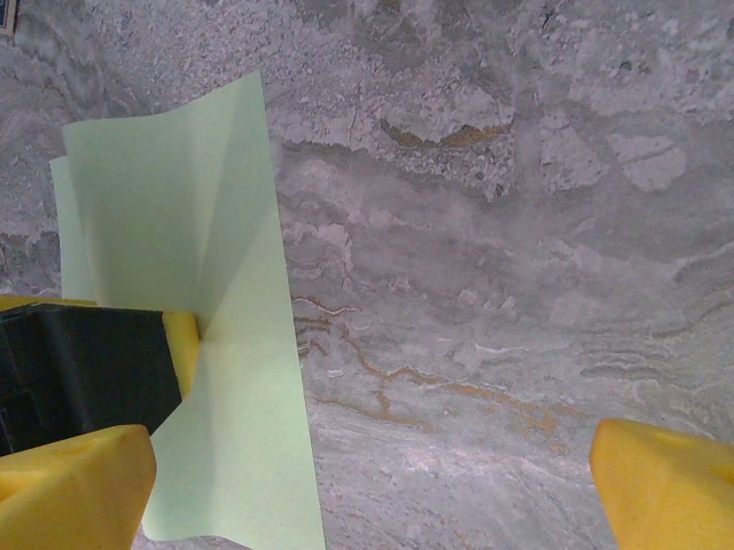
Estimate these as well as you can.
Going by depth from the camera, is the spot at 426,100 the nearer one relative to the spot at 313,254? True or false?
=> True
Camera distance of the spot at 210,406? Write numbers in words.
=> Eight inches
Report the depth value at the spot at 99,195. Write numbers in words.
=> Nine inches
